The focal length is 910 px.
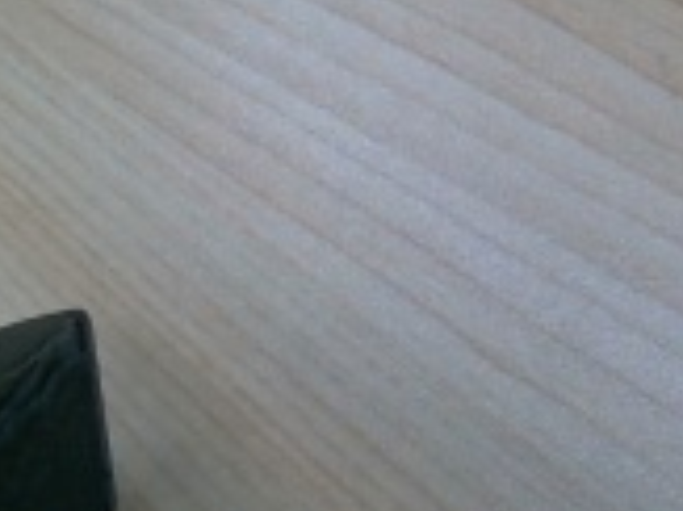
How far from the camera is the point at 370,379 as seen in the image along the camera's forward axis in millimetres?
103

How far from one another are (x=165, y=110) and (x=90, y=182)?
0.54 inches

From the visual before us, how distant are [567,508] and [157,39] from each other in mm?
83

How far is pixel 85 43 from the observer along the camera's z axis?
0.131 metres

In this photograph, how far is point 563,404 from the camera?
99mm

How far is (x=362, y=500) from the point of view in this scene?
0.097 meters

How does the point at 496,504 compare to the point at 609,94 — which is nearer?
the point at 496,504

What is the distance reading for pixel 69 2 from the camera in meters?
0.135

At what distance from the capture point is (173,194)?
11.8 cm

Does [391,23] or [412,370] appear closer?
[412,370]

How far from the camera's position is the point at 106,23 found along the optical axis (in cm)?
13.3

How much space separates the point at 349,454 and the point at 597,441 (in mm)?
27

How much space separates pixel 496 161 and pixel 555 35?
2.2cm

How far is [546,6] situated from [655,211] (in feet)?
0.117

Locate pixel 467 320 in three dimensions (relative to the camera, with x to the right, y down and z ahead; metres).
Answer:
(0.015, 0.008, 0.105)

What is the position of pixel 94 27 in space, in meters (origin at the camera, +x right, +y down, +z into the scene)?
(-0.034, -0.032, 0.132)

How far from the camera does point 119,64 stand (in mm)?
129

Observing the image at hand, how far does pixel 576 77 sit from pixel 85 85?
66 mm

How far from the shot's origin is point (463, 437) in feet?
0.324

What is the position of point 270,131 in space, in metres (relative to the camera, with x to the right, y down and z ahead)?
(-0.009, -0.016, 0.121)
